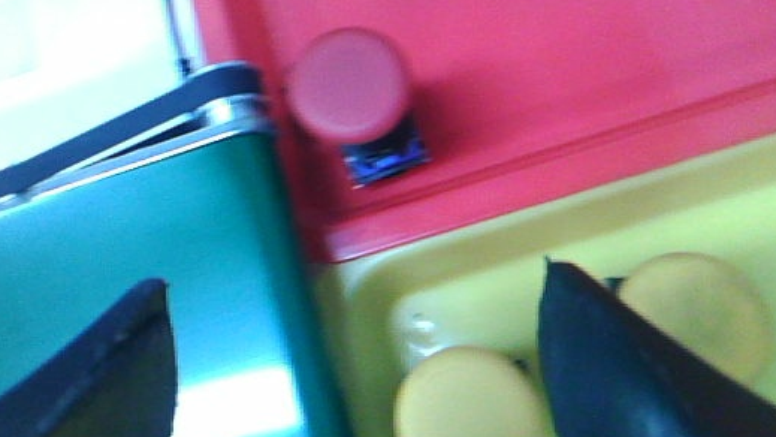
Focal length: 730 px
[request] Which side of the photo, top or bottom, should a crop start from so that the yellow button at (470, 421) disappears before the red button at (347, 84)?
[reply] bottom
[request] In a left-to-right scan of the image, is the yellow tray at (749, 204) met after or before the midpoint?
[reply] after
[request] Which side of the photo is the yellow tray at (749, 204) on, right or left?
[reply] right
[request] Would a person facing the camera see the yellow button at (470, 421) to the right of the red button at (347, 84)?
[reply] no
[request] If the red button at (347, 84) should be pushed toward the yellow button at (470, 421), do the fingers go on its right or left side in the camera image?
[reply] left
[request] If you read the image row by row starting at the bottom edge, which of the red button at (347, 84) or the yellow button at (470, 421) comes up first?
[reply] the yellow button
